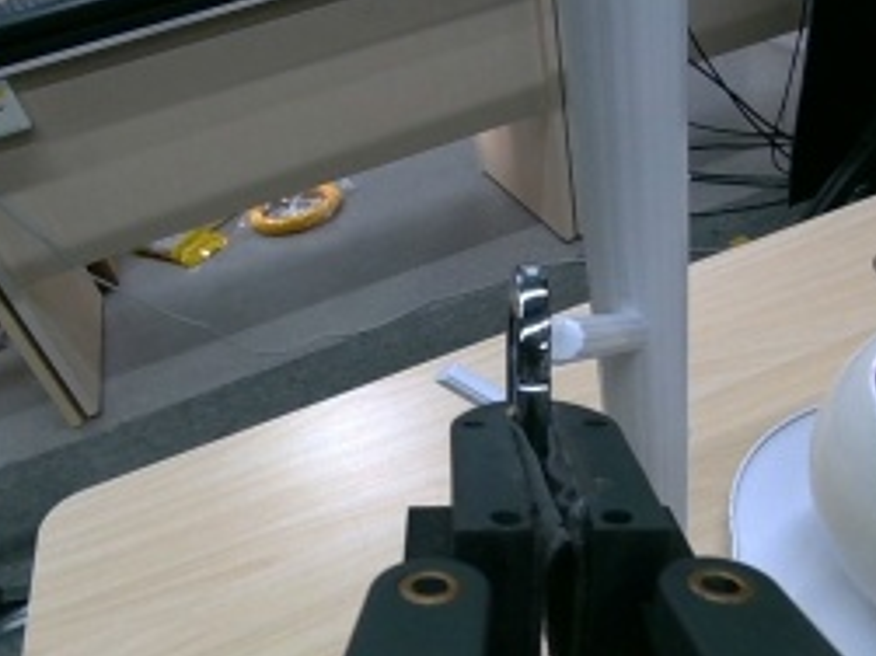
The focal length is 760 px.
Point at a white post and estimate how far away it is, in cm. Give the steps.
Pixel: (626, 186)
Edges: (588, 262), (685, 260)
Span in the image = √((685 - 588)² + (262 - 260)²) = 97 px
True span ≈ 2.0 cm
Distance = focal length · true span / span in the image = 760 · 2.0 / 97 = 15.7 cm
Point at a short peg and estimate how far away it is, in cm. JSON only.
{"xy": [591, 333], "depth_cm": 15.1}
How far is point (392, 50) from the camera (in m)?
1.409
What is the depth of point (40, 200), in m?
1.255
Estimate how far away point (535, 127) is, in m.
2.194
